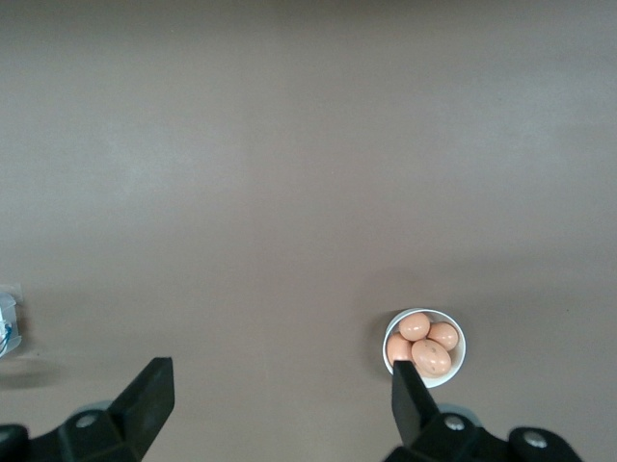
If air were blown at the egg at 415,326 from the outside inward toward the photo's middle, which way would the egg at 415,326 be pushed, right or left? left
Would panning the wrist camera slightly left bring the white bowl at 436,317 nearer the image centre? no
